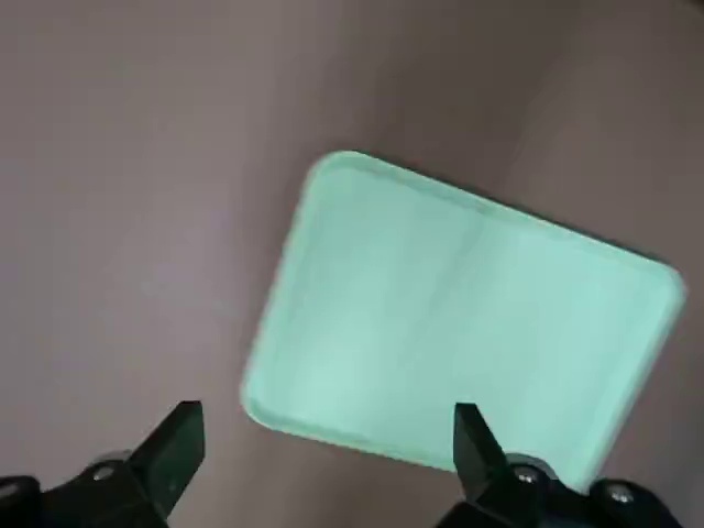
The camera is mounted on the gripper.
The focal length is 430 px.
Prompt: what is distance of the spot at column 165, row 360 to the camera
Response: 39.3 cm.

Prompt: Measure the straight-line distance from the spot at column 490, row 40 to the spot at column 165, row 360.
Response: 40.4 cm.

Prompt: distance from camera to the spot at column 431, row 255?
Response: 39.6 cm.

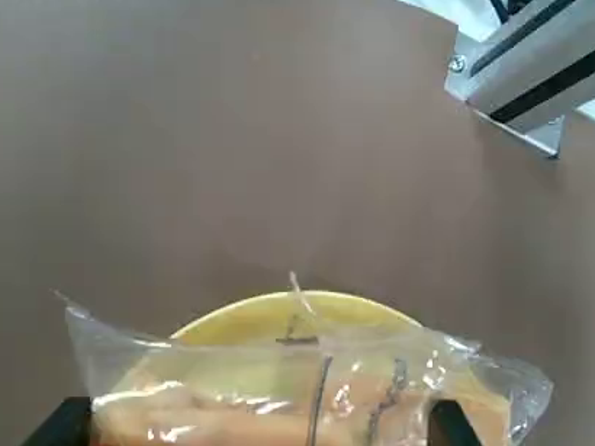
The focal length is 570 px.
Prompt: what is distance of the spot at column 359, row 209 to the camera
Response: 25.8 cm.

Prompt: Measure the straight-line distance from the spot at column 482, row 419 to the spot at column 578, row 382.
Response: 14.0 cm.

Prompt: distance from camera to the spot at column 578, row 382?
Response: 27.5 cm.

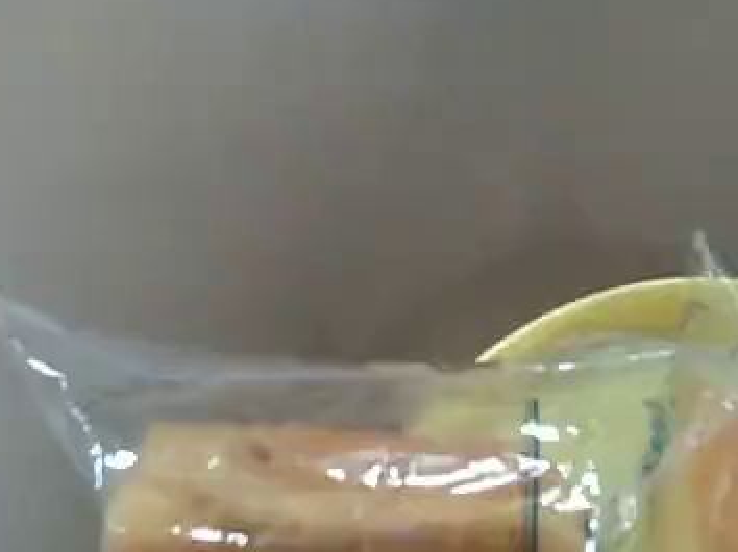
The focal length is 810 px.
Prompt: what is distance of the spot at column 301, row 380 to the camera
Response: 17.7 cm.

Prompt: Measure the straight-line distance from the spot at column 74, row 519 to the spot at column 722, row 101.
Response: 20.8 cm.

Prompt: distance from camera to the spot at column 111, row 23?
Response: 22.8 cm.

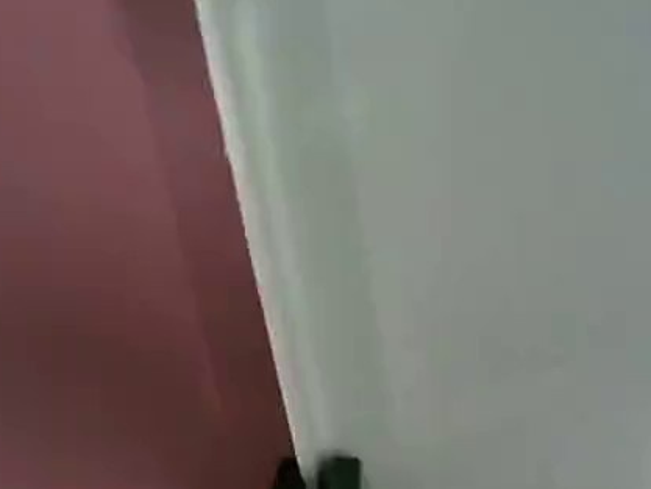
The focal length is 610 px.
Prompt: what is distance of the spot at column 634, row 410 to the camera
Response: 14.1 cm.

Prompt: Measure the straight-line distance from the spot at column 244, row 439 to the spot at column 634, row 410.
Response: 9.6 cm.

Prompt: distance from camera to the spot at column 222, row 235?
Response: 13.1 cm.

